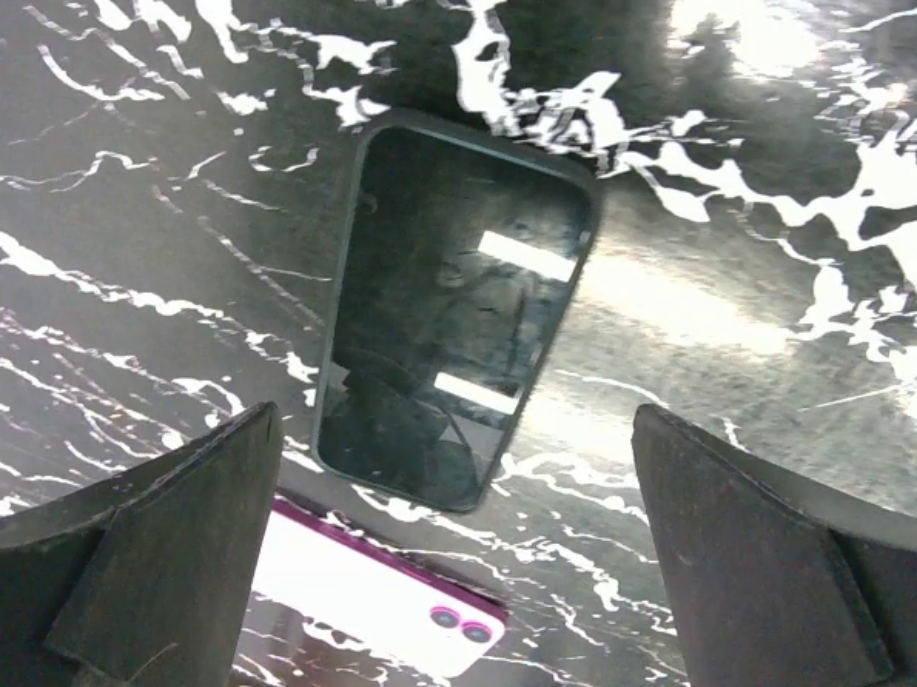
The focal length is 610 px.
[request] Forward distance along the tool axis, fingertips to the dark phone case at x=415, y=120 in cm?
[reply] 7.4
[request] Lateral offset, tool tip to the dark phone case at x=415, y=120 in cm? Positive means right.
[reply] -1.1
